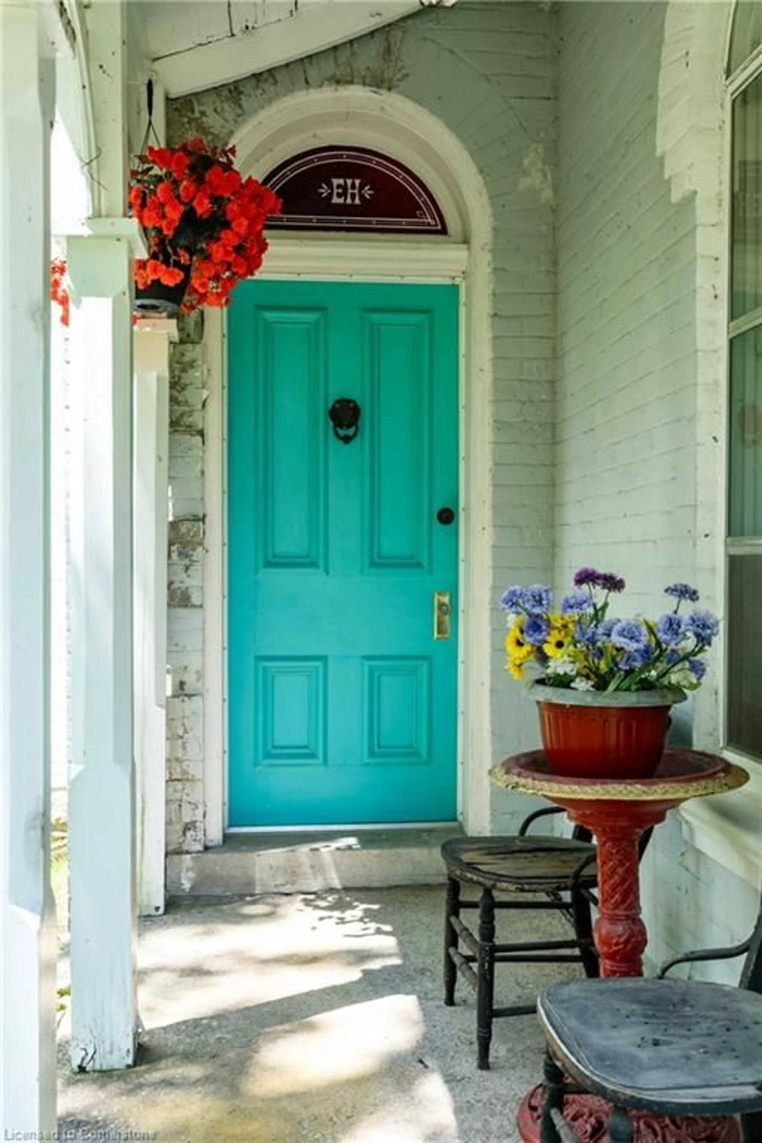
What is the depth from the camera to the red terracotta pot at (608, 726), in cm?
202.0
